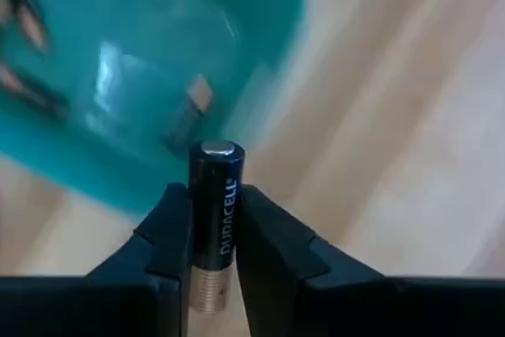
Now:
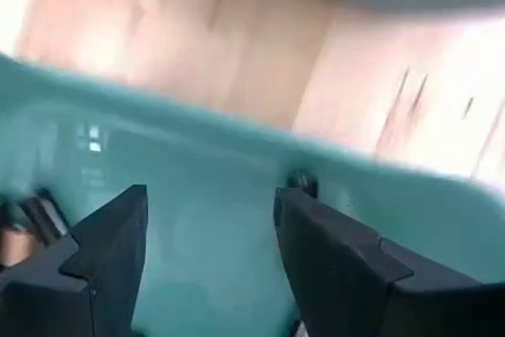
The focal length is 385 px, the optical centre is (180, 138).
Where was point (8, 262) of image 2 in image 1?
out of view
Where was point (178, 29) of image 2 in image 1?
out of view
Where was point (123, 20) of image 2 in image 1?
out of view
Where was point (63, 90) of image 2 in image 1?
out of view
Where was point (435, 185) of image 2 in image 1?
out of view
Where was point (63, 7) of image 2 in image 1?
out of view
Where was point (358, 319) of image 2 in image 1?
on the gripper
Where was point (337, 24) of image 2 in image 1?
out of view
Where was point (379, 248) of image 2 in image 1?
on the gripper
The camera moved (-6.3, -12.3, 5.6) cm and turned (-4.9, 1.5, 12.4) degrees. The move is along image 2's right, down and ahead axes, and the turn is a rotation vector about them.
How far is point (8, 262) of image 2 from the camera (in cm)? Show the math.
Match in image 1: out of view, so can't triangulate
Depth ~ 16.8 cm
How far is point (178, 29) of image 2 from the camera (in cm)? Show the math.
Match in image 1: out of view, so can't triangulate
Depth ~ 17.5 cm
